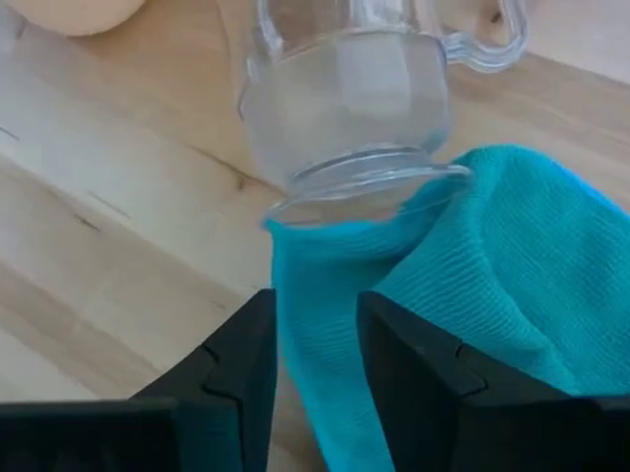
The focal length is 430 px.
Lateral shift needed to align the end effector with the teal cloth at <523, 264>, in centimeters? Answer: Right by 7.1 centimeters.
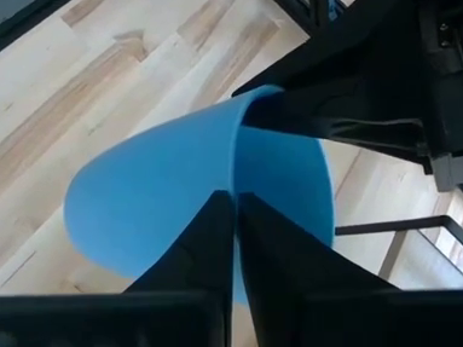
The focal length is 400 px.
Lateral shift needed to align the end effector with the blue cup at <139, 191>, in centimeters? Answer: Left by 3.4 centimeters.
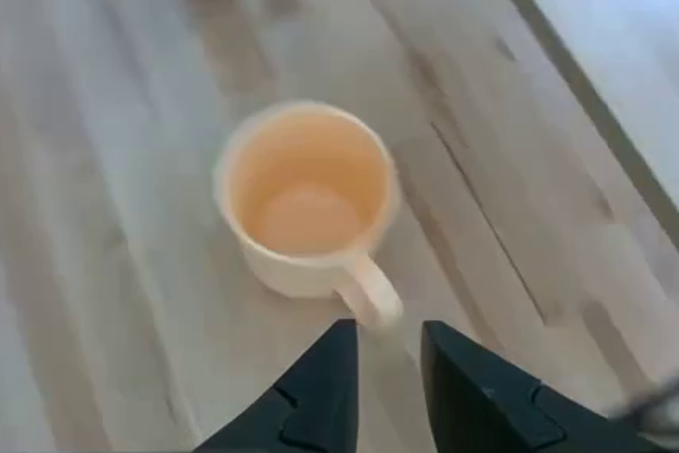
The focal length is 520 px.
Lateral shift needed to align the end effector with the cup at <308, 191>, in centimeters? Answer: Left by 4.0 centimeters.
